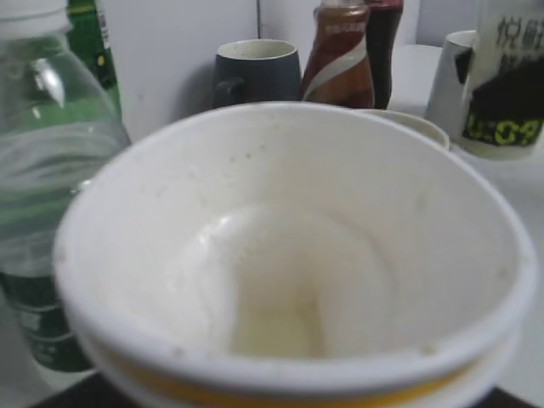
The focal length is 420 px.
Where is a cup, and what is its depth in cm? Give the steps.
Pixel: (256, 70)
Edges: (214, 75), (299, 68)
Size in the image = √((299 - 214)² + (75 - 68)²) = 85 px
Real size ≈ 7.6 cm
Depth = focal length × real size / size in the image = 420 × 7.6 / 85 = 37.6 cm
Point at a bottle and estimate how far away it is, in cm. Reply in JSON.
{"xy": [337, 76], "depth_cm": 28.5}
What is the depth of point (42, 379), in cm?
19.7
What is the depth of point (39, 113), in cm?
13.5
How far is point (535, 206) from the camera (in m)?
0.292
